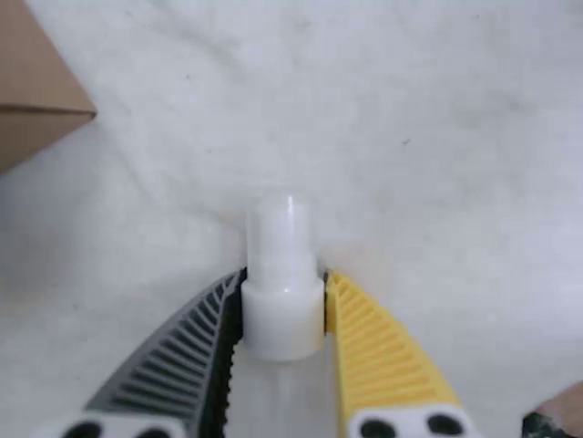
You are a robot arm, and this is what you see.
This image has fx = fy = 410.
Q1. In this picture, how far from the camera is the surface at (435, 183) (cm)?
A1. 14.6

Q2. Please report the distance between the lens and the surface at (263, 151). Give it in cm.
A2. 14.5

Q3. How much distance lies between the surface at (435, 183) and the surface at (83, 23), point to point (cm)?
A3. 13.3

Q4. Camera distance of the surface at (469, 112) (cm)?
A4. 14.1

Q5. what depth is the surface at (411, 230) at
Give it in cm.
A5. 15.0

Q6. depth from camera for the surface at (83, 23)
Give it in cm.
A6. 13.9

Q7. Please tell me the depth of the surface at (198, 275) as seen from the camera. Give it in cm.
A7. 15.8

